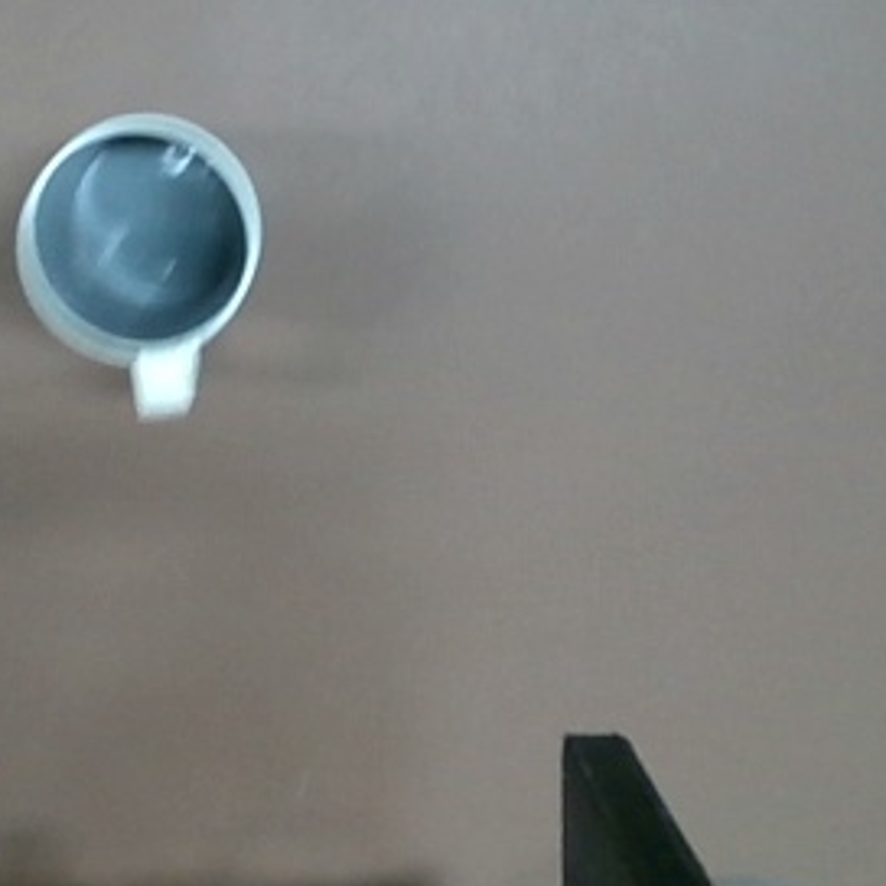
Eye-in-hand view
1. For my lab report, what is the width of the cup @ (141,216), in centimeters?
8.9 cm
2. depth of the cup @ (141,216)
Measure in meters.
0.504 m
